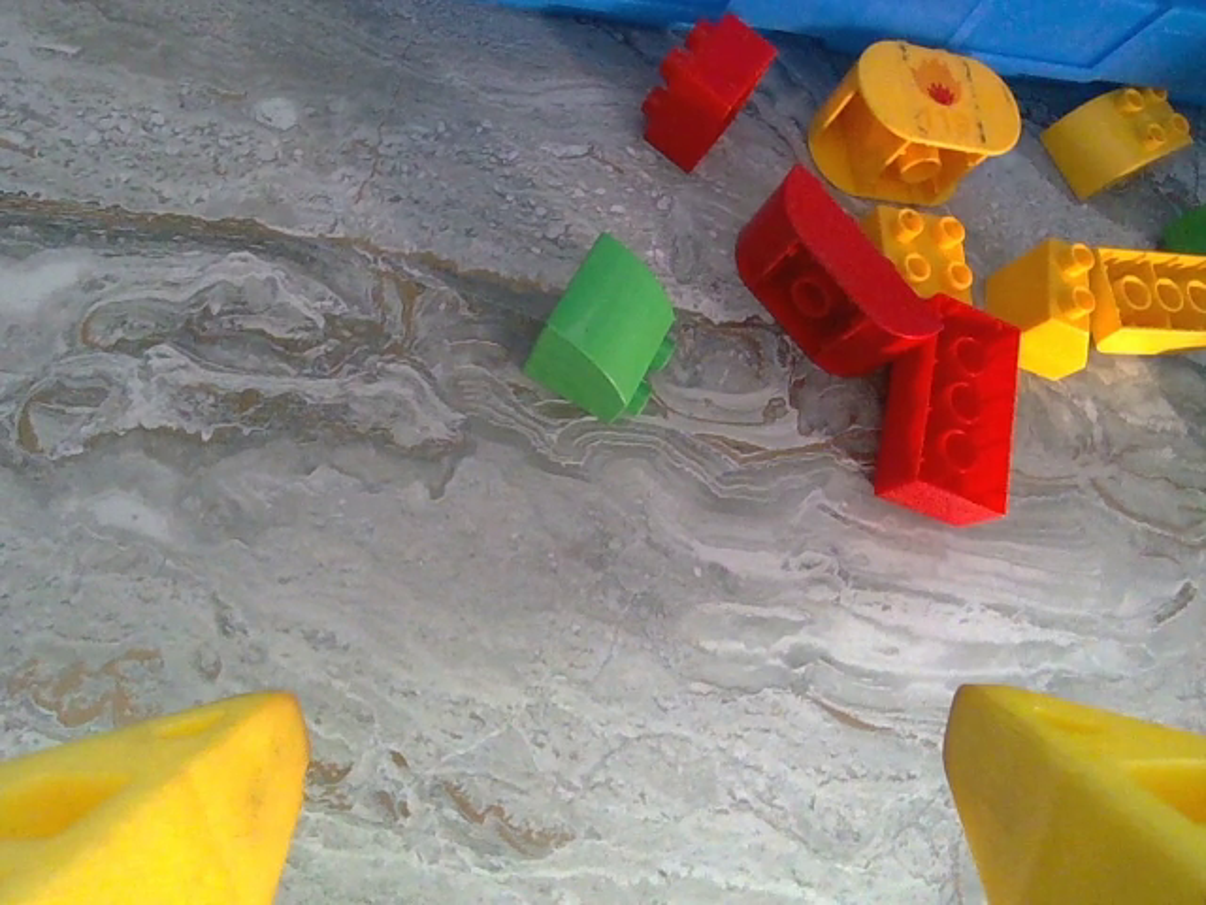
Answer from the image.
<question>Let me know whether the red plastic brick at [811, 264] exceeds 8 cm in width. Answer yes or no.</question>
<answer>No.</answer>
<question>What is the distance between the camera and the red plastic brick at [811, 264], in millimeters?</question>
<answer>214 mm.</answer>
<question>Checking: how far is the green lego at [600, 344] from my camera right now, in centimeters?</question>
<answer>18.1 cm.</answer>
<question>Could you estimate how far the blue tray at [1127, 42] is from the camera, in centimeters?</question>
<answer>26.2 cm.</answer>
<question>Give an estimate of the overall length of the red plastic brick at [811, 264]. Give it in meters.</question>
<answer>0.059 m.</answer>
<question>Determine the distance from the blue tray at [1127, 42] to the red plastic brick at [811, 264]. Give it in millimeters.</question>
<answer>164 mm.</answer>
